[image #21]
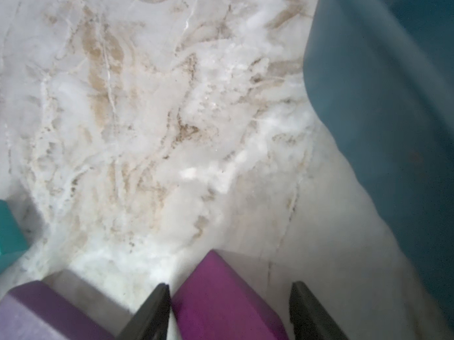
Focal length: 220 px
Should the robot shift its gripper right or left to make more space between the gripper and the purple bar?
Right.

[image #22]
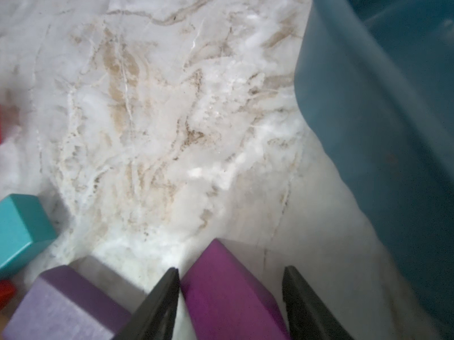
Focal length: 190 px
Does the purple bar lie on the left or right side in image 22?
Left.

